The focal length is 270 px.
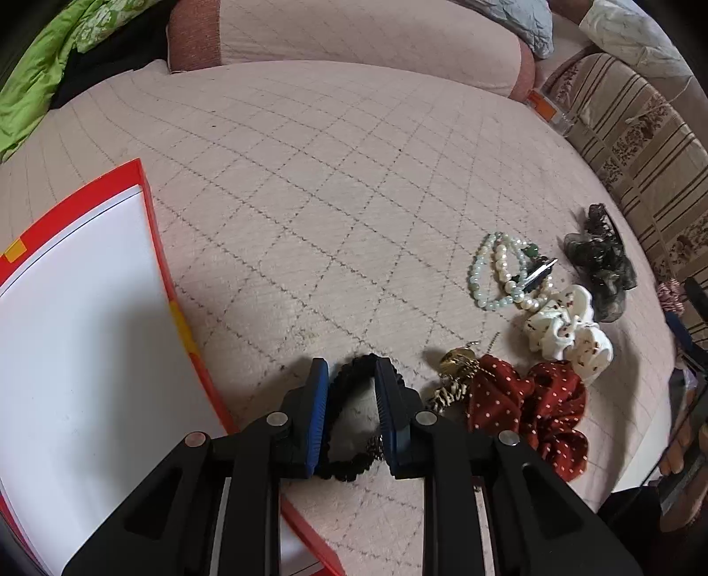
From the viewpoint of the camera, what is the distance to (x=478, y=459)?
6.1 cm

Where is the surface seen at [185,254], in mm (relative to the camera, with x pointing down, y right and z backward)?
(-24, -97, -136)

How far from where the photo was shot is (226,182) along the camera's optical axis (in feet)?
0.531

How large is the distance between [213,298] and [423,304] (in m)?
0.118

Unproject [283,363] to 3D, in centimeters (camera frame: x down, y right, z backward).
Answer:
(3.2, -3.3, -12.6)

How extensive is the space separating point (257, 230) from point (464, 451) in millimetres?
150

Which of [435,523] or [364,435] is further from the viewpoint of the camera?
[364,435]

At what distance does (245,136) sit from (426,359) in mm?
215

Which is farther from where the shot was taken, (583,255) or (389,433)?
(583,255)

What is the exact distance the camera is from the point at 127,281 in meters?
0.115

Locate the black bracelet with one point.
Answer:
[354,426]

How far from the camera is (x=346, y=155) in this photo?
0.644 feet

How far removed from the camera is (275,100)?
218 millimetres

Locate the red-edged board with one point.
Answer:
(155, 231)

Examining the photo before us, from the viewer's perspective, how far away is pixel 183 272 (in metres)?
0.131

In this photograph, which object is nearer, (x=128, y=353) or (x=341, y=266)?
(x=128, y=353)

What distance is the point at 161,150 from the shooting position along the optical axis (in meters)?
0.164

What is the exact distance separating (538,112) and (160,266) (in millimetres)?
768

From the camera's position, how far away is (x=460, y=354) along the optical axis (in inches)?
5.12
